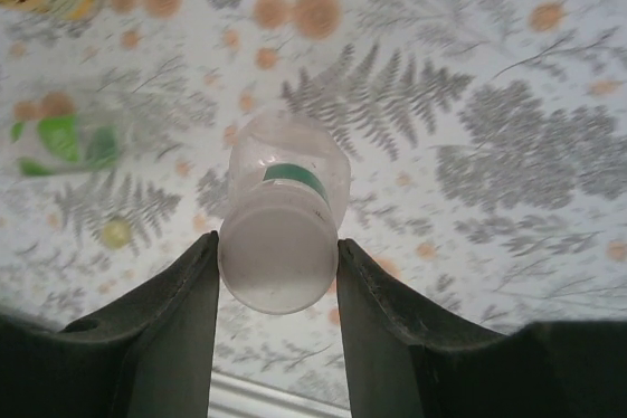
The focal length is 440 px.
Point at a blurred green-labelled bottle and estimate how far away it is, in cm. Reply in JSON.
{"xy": [60, 140], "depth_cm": 39.8}
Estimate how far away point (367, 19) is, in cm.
36.0
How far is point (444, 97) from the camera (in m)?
0.357
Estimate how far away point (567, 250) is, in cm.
35.7
